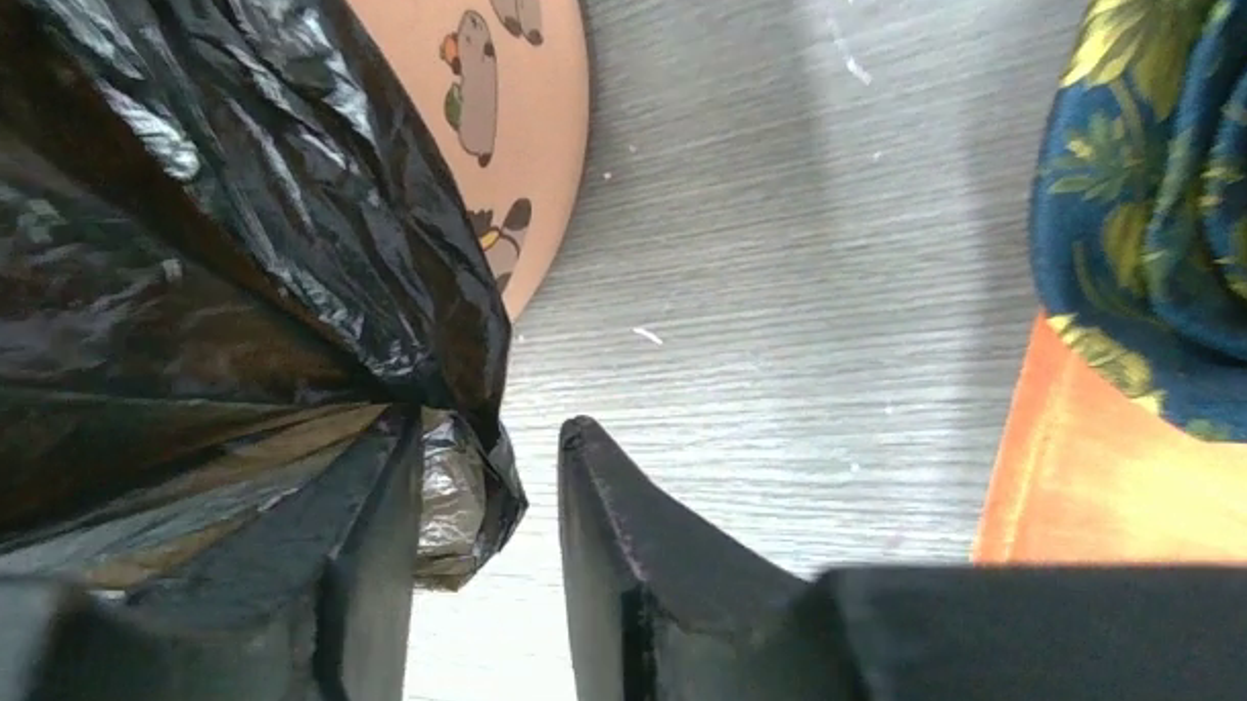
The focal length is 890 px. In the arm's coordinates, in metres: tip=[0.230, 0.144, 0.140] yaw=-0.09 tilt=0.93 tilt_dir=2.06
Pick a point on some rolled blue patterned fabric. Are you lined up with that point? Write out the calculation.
Rolled blue patterned fabric: at (1221, 172)
Spot straight below the gripper: (486, 434)
Gap right in the picture ≈ 0.098 m
Gap up in the picture ≈ 0.044 m
Picture right, in the arm's axes = (cos(yaw), sin(yaw)) = (cos(-0.09), sin(-0.09)) = (0.996, -0.090)
Picture up, in the arm's axes = (-sin(yaw), cos(yaw)) = (0.090, 0.996)
Move = gap right * picture right + gap up * picture up = 0.098 * (0.996, -0.090) + 0.044 * (0.090, 0.996) = (0.102, 0.035) m
Goal = tip + move = (0.230, 0.144) + (0.102, 0.035) = (0.332, 0.179) m
Length of the move = sqrt(0.102^2 + 0.035^2) = 0.108 m
Lined up (within 0.02 m)? 0.108 >= 0.02, so no
